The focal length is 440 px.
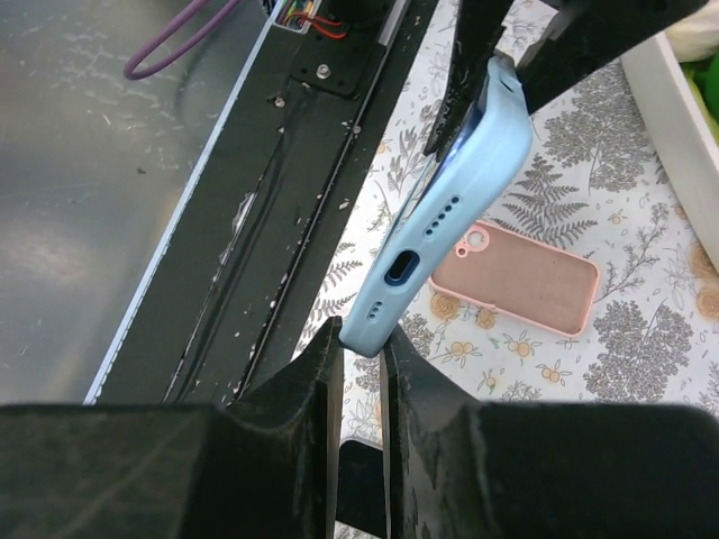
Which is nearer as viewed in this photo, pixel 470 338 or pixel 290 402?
pixel 290 402

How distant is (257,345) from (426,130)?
0.267m

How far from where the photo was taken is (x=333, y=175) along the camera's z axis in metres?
0.437

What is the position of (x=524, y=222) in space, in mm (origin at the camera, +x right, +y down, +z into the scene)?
(154, -50, 423)

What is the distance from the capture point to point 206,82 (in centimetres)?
45.2

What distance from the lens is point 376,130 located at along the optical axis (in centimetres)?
44.4

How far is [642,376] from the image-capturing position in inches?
15.69

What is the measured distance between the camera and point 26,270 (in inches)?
16.65

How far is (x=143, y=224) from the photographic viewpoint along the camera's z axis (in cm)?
42.8

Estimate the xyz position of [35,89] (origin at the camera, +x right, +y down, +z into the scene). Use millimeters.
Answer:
(-343, -193, 454)

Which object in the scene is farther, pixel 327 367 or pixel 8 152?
pixel 8 152

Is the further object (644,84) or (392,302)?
(644,84)

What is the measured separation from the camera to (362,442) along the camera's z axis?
15.17 inches

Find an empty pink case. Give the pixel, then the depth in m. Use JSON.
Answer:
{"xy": [517, 274], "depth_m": 0.411}

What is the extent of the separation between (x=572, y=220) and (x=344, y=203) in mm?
221

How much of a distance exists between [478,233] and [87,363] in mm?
388

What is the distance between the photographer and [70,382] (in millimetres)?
405

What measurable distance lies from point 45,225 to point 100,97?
0.143m
